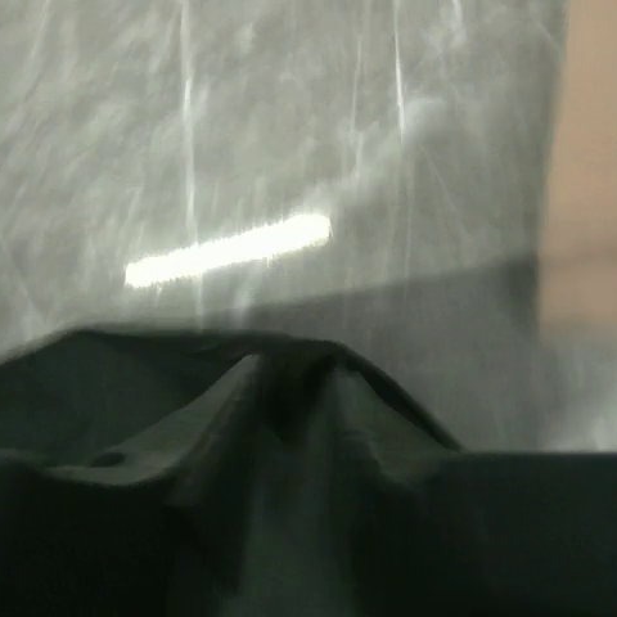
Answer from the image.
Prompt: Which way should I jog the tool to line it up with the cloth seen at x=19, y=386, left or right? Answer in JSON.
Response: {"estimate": "left"}

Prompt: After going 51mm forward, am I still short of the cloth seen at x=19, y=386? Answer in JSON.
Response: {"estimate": true}

